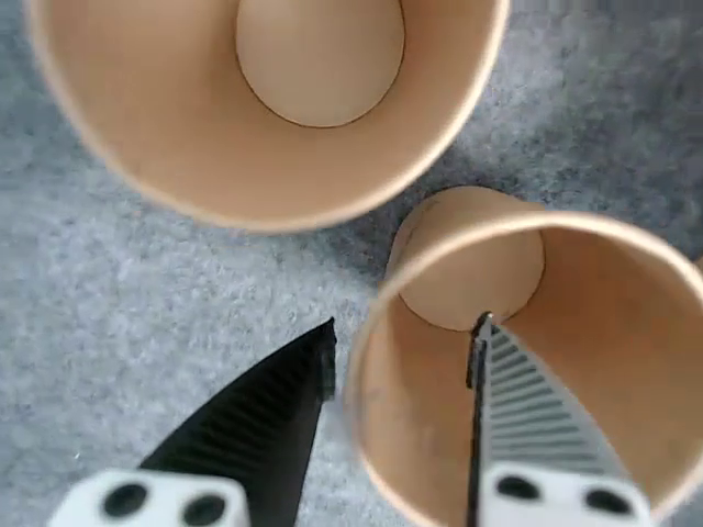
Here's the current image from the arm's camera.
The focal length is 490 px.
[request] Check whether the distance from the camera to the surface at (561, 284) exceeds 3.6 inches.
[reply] yes
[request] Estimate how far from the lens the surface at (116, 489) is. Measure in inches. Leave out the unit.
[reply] 3.0
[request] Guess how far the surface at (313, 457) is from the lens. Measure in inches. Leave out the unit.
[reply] 8.1
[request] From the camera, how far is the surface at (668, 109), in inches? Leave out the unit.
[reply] 6.1
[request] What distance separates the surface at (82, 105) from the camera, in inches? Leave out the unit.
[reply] 3.2
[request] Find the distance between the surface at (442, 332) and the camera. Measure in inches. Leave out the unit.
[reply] 7.1
